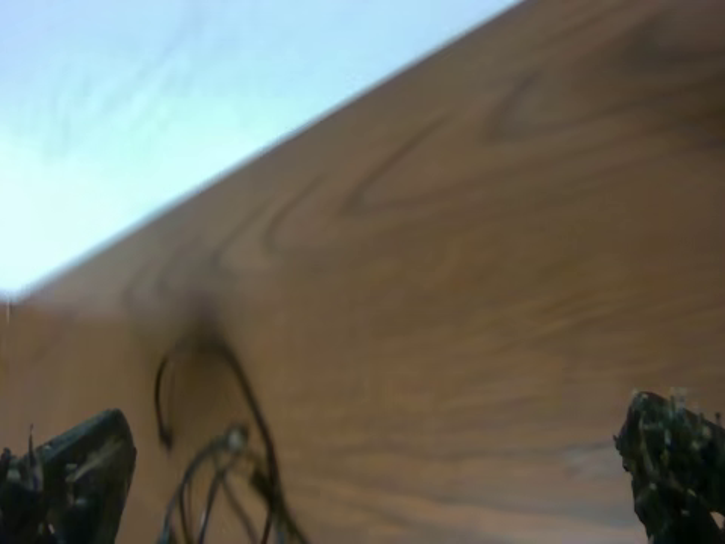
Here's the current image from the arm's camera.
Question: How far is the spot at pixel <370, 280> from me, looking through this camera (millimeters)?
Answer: 384 millimeters

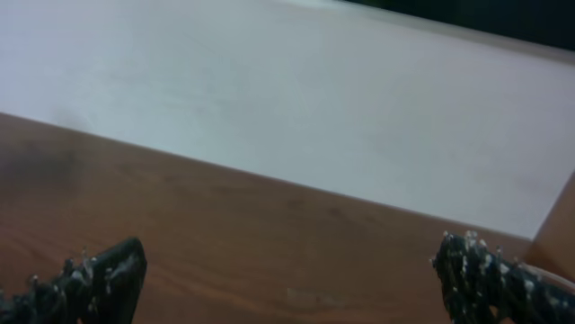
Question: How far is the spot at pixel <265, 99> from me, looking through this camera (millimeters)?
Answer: 599 millimeters

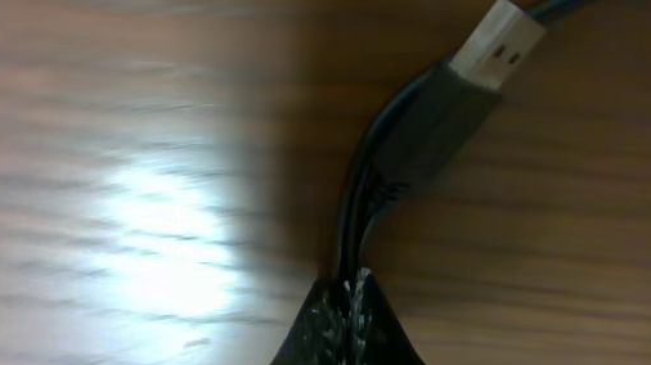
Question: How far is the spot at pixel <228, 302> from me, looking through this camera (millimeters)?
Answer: 99 millimeters

